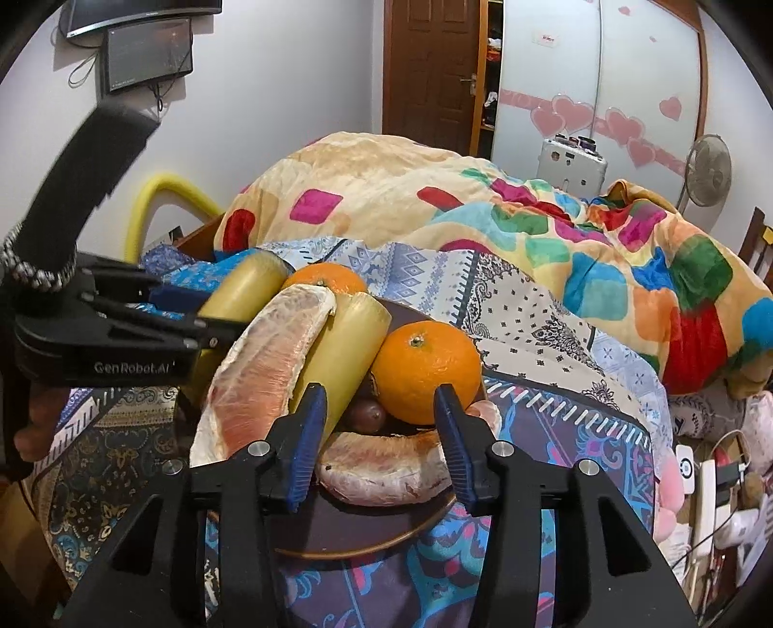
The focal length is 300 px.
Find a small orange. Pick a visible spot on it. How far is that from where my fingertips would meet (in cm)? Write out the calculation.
Where the fingertips would meet: pixel (380, 403), depth ≈ 12.9 cm
Small orange: pixel (422, 356), depth ≈ 15.0 cm
Forward = object depth − fingertip depth = 15.0 − 12.9 = 2.1 cm
Right of the fingertips ≈ 2.2 cm
Down from the fingertips ≈ -1.8 cm
Straight-line distance = √(forward² + right² + down²) = √(2.1² + 2.2² + (-1.8)²) = 3.5 cm
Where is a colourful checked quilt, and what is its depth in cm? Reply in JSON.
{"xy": [623, 262], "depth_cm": 41.5}
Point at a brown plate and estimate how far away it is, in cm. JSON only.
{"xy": [328, 528], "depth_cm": 11.4}
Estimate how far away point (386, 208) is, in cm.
47.8
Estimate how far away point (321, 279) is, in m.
0.189
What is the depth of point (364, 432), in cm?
15.4
